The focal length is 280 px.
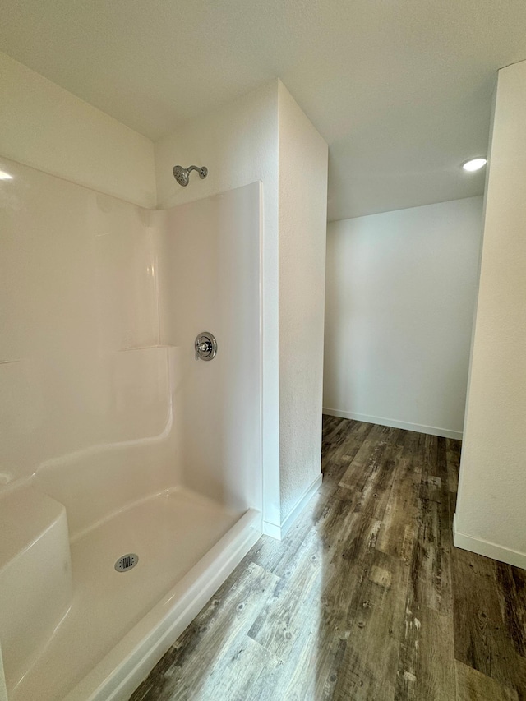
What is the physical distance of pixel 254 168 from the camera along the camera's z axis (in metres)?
1.38

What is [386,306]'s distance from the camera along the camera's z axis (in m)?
2.96

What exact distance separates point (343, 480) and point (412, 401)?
135cm

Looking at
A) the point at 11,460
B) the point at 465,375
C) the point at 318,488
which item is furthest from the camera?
the point at 465,375

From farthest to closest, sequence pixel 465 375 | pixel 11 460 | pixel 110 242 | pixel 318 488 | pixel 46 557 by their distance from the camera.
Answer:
1. pixel 465 375
2. pixel 318 488
3. pixel 110 242
4. pixel 11 460
5. pixel 46 557

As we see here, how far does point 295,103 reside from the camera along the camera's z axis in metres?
1.41

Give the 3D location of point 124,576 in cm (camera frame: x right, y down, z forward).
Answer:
(-64, 104, 129)

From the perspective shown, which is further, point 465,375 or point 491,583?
point 465,375

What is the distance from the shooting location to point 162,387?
6.06ft

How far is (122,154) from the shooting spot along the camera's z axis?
1613 mm

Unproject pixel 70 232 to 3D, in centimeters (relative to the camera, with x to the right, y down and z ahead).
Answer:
(-96, -59, 140)

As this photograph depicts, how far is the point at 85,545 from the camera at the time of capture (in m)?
1.44

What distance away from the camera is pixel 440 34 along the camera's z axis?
1072 millimetres

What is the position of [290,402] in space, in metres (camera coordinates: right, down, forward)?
(0.15, 0.29, 1.55)

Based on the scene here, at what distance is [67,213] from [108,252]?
244 mm

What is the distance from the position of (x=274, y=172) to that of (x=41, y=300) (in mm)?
1246

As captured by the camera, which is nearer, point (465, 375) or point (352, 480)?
point (352, 480)

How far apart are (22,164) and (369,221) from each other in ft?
9.30

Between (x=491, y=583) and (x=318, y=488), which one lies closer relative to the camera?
(x=491, y=583)

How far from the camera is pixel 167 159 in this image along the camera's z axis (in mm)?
1720

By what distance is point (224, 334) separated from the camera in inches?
61.9

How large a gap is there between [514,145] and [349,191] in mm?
1316

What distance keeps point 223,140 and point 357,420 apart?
2.92 m
